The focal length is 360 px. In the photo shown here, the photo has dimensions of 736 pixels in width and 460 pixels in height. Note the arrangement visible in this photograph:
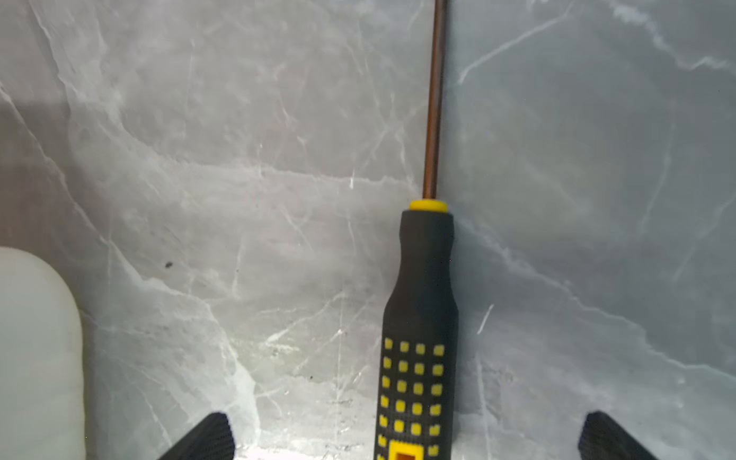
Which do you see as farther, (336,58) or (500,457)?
(336,58)

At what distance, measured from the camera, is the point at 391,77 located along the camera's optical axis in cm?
13.9

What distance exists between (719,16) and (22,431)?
0.286 m

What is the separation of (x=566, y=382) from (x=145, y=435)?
182mm

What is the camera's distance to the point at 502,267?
0.412 feet

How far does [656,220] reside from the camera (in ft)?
0.355

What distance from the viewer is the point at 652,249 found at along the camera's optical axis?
0.109 meters

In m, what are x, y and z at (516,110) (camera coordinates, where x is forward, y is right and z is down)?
(0.124, 0.055, -0.041)

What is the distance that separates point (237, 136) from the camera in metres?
0.162

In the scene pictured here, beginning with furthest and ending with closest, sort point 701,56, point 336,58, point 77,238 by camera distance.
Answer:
point 77,238, point 336,58, point 701,56

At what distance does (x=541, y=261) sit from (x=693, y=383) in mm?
61

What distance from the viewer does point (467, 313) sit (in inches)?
5.11

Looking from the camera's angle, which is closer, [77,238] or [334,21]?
[334,21]

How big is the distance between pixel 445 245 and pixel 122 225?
0.501 feet

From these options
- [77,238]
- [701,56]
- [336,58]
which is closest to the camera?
[701,56]

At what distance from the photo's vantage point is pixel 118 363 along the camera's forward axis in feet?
0.598

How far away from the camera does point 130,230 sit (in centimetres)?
18.1

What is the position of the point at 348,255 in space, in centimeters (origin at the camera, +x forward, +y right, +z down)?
(14.5, -0.7, 0.9)

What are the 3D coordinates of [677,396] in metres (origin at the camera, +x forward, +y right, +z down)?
(0.106, 0.103, 0.052)

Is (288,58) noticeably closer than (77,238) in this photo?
Yes

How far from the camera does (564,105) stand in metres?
0.118

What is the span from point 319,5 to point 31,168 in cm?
16.6

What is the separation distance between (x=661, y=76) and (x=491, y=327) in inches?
3.91
